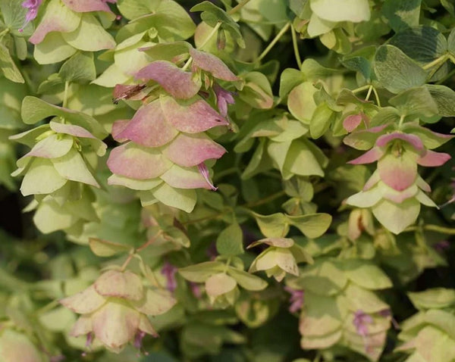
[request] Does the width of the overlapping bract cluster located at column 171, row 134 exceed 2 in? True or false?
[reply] false
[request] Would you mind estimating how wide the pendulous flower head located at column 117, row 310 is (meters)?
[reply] Probably around 0.037 m.
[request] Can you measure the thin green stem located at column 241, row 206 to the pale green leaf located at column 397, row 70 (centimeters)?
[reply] It comes to 9.7 cm.
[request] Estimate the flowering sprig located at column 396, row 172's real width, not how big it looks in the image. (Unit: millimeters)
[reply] roughly 31 mm
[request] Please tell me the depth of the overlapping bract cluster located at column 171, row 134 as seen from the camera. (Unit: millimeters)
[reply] Somewhere near 332 mm.
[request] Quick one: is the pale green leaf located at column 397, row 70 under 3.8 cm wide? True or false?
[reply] true
